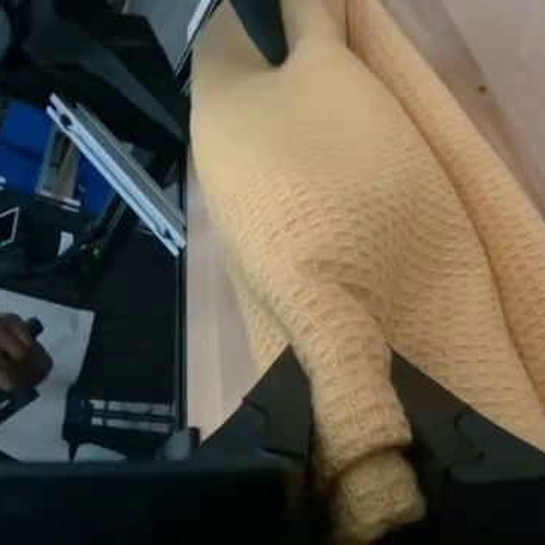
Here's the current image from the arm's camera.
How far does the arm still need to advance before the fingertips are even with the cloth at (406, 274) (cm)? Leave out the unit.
0.5
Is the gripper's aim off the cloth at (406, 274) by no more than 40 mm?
Yes
